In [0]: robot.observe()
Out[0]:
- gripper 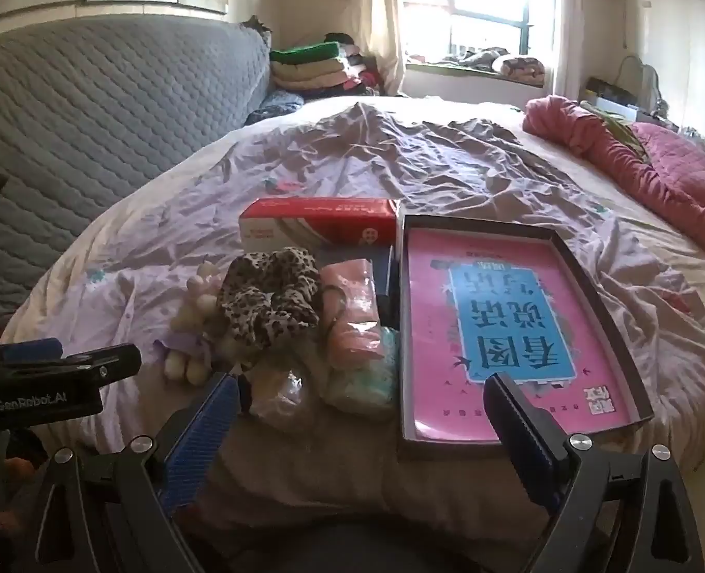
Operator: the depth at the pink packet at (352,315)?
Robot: 22.2 cm.
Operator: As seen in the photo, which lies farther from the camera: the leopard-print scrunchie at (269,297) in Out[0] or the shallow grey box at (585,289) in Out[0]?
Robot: The shallow grey box.
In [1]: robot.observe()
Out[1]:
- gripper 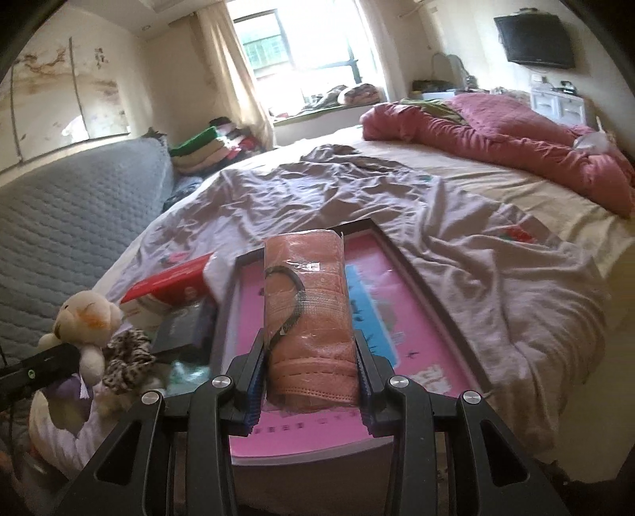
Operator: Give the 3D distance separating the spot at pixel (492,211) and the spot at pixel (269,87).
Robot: 359.3 cm.
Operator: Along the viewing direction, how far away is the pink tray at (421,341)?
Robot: 20.9 cm.
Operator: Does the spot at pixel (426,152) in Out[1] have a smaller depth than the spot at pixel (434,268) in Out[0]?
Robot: Nope.
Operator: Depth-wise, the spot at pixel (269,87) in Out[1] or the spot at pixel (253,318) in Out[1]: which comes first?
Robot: The spot at pixel (253,318) in Out[1].
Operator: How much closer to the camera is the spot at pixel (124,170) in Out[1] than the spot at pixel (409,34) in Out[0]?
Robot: 165.5 cm.
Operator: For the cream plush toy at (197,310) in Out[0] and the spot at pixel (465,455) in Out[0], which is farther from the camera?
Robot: The cream plush toy at (197,310) in Out[0].
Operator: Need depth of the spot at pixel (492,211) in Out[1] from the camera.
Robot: 32.5 cm.
